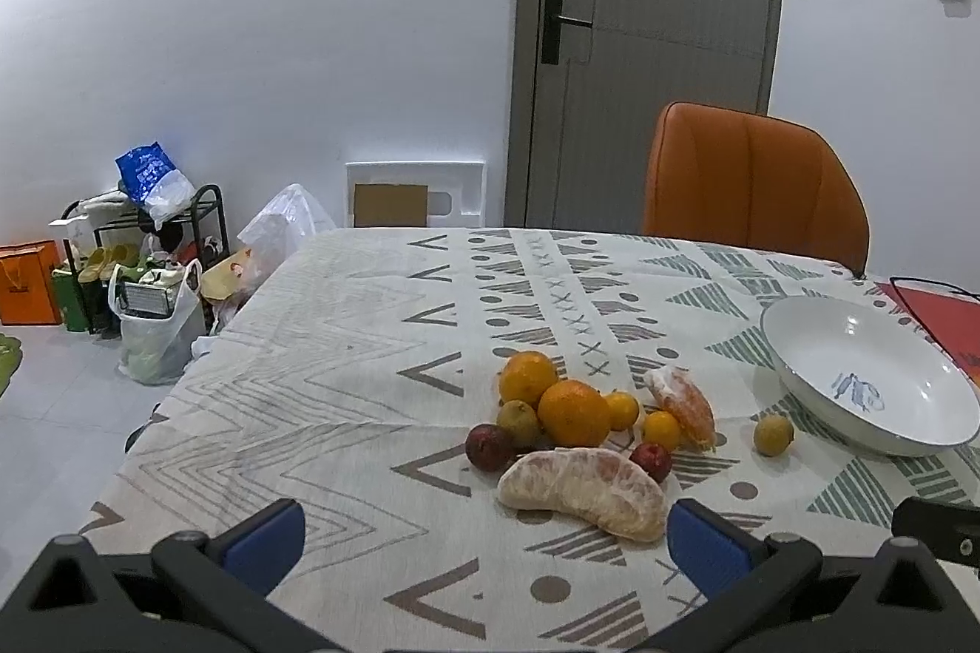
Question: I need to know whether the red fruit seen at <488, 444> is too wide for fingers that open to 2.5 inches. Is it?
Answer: no

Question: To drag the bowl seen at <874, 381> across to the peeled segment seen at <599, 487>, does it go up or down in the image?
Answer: down

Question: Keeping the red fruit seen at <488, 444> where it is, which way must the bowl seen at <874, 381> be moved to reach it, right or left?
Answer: left

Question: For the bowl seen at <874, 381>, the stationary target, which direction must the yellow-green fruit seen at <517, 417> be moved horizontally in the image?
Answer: right

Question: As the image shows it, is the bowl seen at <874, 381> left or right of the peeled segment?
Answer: right

